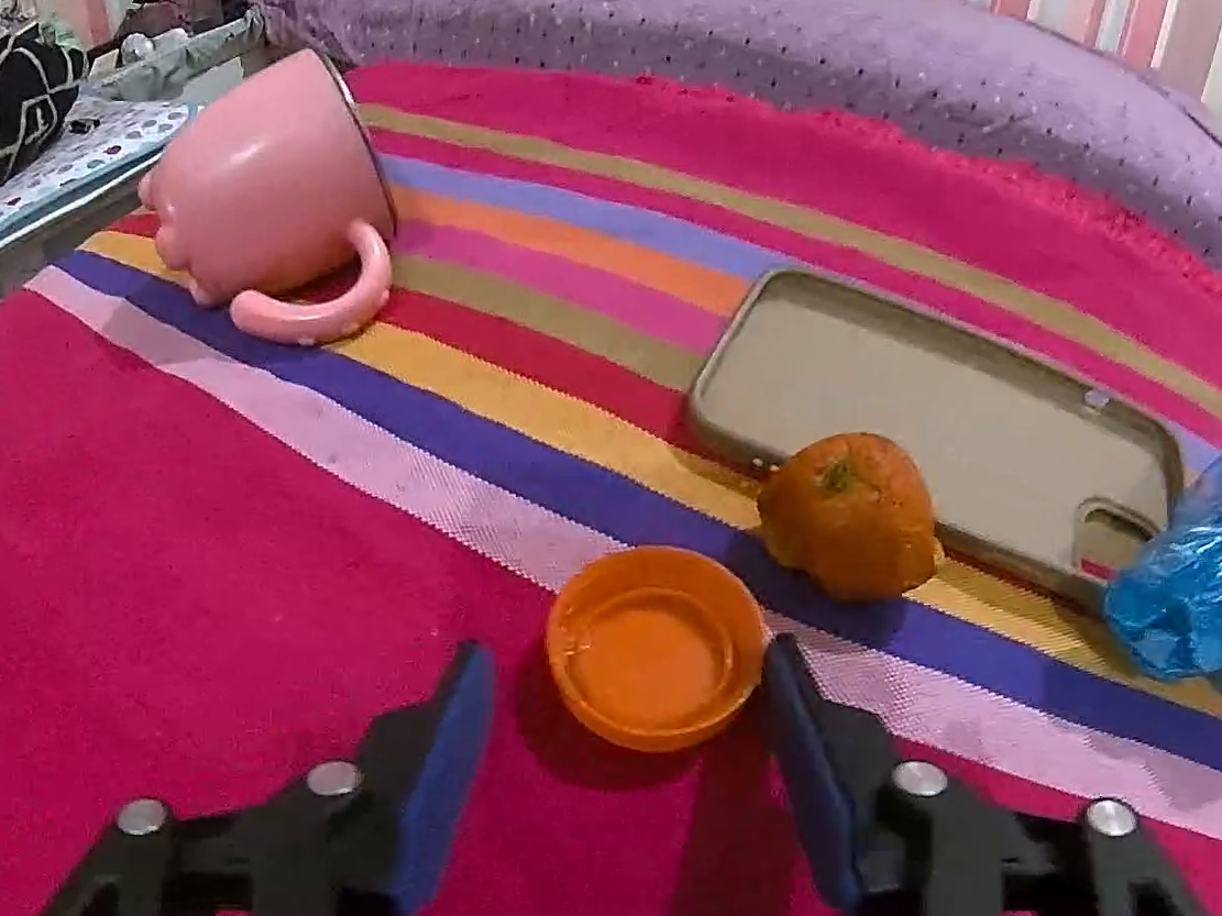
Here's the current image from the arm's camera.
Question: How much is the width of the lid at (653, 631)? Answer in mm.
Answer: Around 40 mm

